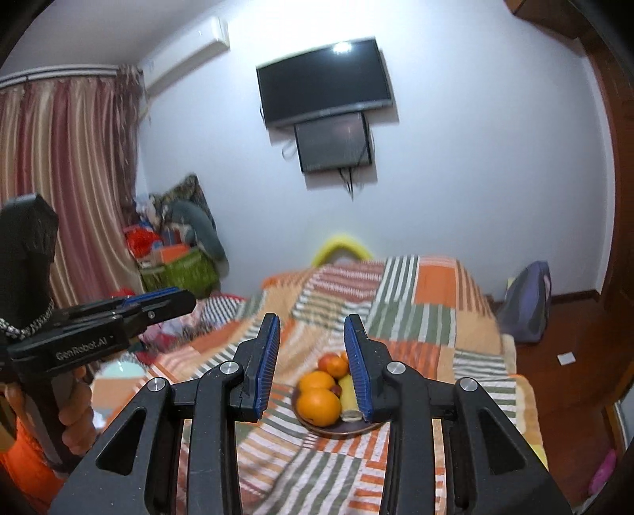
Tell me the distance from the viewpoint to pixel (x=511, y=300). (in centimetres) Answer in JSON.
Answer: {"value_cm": 104}
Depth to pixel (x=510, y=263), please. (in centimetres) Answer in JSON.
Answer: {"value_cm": 114}
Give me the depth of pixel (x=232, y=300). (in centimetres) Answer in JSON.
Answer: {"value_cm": 104}
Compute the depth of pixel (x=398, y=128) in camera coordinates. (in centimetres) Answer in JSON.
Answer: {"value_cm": 110}
